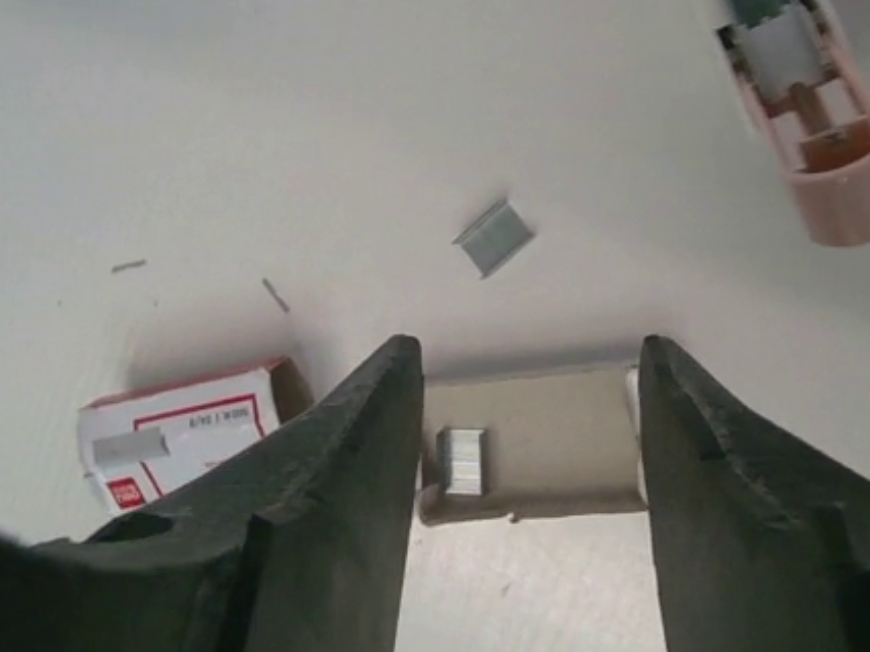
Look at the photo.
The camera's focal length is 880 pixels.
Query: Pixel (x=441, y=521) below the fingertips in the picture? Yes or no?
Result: Yes.
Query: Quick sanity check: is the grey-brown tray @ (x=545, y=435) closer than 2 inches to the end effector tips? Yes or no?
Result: No.
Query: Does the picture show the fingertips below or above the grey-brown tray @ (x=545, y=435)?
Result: Above.
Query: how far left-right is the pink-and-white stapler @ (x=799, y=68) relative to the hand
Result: 2 inches right.
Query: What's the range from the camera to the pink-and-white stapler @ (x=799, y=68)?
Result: 8 inches.
